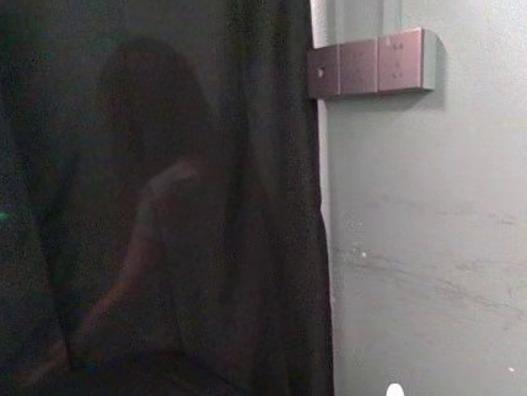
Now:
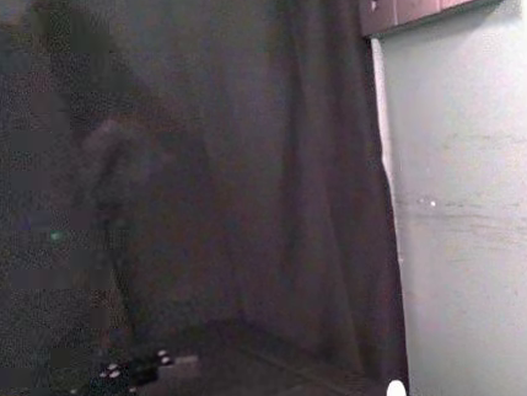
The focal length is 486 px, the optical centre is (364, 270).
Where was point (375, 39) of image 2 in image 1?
[321, 101]
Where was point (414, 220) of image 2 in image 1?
[346, 267]
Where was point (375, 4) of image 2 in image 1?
[322, 72]
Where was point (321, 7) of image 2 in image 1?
[272, 69]
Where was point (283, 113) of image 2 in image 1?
[230, 162]
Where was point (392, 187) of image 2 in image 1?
[328, 235]
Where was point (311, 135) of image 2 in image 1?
[256, 184]
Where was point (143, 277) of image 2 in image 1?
[83, 308]
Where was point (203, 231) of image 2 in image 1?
[146, 267]
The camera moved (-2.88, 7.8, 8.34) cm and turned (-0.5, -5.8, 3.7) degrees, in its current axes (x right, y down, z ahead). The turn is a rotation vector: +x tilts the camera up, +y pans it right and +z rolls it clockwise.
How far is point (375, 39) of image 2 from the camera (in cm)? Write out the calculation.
In image 1: (321, 101)
Lens distortion: small
Corrected for the turn = (321, 101) rotated by (0.5, 5.8, -3.7) degrees = (359, 99)
Parallax in y = 99 - 39 = 60 px
Pixels from centre = 99 - 270 = -171 px
Depth = (focal length * move down - pixels from centre * move ahead) / parallax = (486 * 7.8 - (-171) * 8.34) / 60 = (3790.8 - (-1426.14)) / 60 = 5216.94 / 60 = 86.9 cm
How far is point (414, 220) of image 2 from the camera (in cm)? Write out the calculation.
In image 1: (346, 267)
Lens distortion: small
Corrected for the turn = (346, 267) rotated by (0.5, 5.8, -3.7) degrees = (395, 262)
Parallax in y = 262 - 220 = 42 px
Pixels from centre = 262 - 270 = -8 px
Depth = (focal length * move down - pixels from centre * move ahead) / parallax = (486 * 7.8 - (-8) * 8.34) / 42 = (3790.8 - (-66.72)) / 42 = 3857.52 / 42 = 91.8 cm
